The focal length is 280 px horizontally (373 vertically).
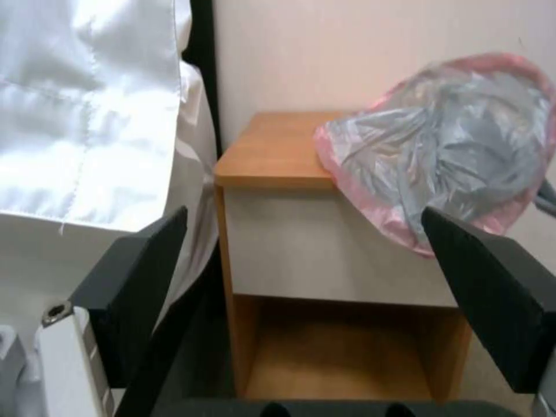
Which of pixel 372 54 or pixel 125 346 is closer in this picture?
pixel 125 346

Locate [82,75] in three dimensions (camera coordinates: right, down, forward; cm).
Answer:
(-9.4, -4.8, 13.4)

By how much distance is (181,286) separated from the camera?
43.5 cm

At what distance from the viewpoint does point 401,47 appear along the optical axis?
0.613 meters

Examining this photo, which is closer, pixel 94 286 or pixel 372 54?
pixel 94 286

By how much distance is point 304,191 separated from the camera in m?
0.391

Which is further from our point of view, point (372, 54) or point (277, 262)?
point (372, 54)

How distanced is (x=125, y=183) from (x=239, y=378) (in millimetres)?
475

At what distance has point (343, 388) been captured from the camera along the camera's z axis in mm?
584

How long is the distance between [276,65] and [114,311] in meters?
0.650

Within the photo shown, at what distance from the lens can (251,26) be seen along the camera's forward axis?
648 mm

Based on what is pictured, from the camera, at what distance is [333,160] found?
0.364 meters

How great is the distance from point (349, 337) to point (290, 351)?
144mm

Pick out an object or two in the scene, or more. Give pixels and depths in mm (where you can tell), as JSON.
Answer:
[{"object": "garbage bag", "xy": [451, 145]}, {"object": "table", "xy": [271, 151], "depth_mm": 456}]

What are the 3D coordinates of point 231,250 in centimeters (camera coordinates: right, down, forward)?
(-7.4, 5.0, 44.6)

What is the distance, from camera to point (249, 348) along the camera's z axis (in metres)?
0.602

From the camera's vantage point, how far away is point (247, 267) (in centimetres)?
45.2

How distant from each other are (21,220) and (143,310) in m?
0.088
